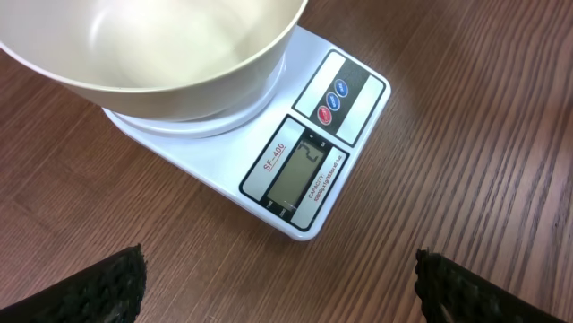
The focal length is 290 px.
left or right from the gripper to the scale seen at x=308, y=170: Right
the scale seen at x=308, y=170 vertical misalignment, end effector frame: Down 2.5cm
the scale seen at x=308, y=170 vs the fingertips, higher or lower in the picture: Higher
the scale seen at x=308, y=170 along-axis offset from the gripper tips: 11.4cm
